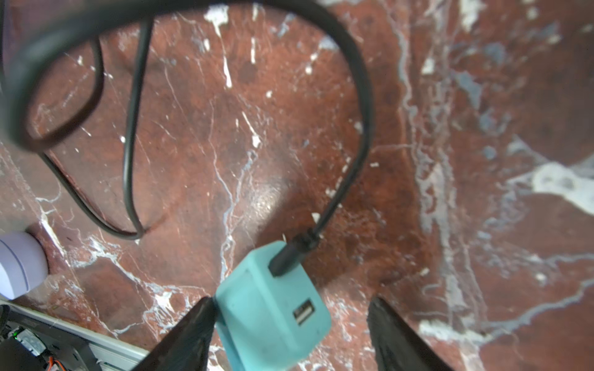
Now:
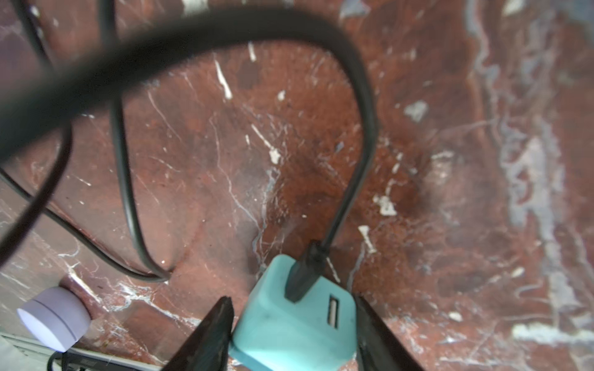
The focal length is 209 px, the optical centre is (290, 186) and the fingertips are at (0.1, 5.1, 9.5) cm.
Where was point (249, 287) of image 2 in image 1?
[213, 257]
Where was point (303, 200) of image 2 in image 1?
[272, 182]
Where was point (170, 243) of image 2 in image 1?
[151, 203]
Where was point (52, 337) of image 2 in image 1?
[6, 281]
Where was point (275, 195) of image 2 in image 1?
[250, 174]
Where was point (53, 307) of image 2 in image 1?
[15, 249]
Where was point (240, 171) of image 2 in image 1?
[226, 148]
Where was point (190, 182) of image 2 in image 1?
[182, 149]
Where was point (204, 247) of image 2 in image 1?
[181, 212]
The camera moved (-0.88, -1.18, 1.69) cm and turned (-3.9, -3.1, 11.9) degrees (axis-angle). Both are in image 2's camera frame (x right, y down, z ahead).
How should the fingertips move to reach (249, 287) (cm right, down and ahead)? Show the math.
Same point in image 1: (213, 257)
Lens distortion: small
Corrected for the turn = (213, 257) rotated by (3.9, 3.1, -11.9) degrees = (241, 253)
Disparity in y = 253 − 287 = -34 px
Pixels from centre = 253 − 186 = 67 px
Depth = (focal length × move down − pixels from centre × move ahead) / disparity = (209 × (-1.18) − 67 × 1.69) / (-34) = (-246.62 − 113.23) / (-34) = -359.85 / (-34) = 10.6 cm
Right of the camera ≈ -2.0 cm
Down from the camera ≈ 4.8 cm
Offset = (right, down, depth) − fingertips = (-2.0, 4.8, 10.6) − (0.1, 5.1, 9.5) = (-2.1, -0.3, 1.1) cm
Between the fingers? maybe
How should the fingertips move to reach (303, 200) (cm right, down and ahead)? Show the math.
Same point in image 1: (272, 182)
Lens distortion: small
Corrected for the turn = (272, 182) rotated by (3.9, 3.1, -11.9) degrees = (281, 170)
Disparity in y = 170 − 200 = -30 px
Pixels from centre = 170 − 186 = -16 px
Depth = (focal length × move down − pixels from centre × move ahead) / disparity = (209 × (-1.18) − (-16) × 1.69) / (-30) = (-246.62 − (-27.04)) / (-30) = -219.58 / (-30) = 7.3 cm
Right of the camera = (x − centre x) × depth / focal length = (303 − 290) × 7.3 / 209 = 0.5 cm
Down from the camera = (y − centre y) × depth / focal length = (200 − 186) × 7.3 / 209 = 0.5 cm
Offset = (right, down, depth) − fingertips = (0.5, 0.5, 7.3) − (0.1, 5.1, 9.5) = (0.4, -4.6, -2.2) cm
Between the fingers? no
